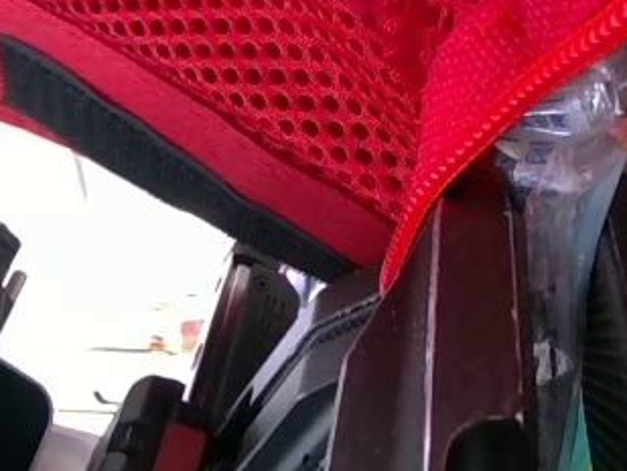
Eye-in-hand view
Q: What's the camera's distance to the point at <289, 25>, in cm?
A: 11.5 centimetres.
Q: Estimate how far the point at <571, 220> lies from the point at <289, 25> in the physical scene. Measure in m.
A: 0.060 metres.
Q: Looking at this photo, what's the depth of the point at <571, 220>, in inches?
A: 2.8 inches.
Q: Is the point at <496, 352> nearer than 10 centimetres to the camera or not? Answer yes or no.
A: Yes.
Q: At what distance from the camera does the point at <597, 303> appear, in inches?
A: 2.8 inches.
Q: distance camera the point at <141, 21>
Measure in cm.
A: 12.9 centimetres.
